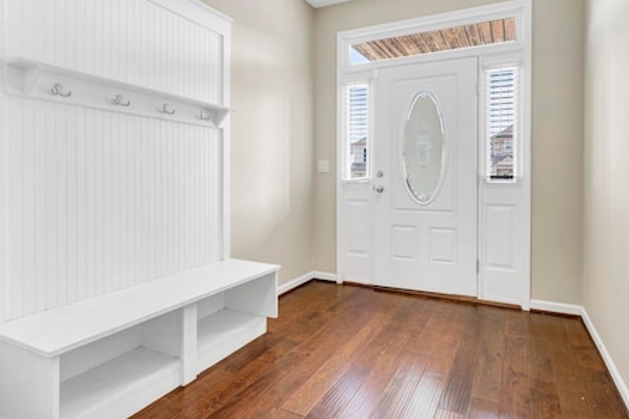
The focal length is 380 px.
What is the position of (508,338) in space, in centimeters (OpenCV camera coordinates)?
(130, 85, 243)

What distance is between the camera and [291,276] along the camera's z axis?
3.61 metres

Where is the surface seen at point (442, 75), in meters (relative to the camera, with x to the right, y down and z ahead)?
(1.13, -1.18, 3.10)

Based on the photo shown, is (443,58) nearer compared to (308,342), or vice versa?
(308,342)

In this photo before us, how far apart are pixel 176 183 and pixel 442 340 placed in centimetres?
198

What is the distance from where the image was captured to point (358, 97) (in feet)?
11.8

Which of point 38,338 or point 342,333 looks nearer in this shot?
point 38,338

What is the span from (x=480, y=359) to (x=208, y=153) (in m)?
2.18

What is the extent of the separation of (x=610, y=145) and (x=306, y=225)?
2.61 meters

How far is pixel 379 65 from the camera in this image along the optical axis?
11.2 feet

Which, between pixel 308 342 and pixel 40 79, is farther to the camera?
pixel 308 342

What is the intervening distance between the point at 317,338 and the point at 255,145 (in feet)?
5.10

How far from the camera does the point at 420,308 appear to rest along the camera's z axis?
303cm

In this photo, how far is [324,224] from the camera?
3.85 m

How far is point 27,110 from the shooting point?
5.80 feet

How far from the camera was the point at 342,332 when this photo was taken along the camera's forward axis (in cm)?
264

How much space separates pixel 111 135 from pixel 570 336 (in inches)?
120

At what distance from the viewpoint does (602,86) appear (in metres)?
2.05

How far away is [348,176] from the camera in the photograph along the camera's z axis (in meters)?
3.71

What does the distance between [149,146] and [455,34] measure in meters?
2.60

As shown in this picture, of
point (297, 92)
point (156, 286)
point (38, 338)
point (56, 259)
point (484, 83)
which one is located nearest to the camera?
point (38, 338)

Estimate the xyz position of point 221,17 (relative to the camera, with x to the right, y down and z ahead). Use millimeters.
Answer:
(-642, -1368, 2670)

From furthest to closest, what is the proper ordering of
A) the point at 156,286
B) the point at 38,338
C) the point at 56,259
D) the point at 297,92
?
the point at 297,92 → the point at 156,286 → the point at 56,259 → the point at 38,338
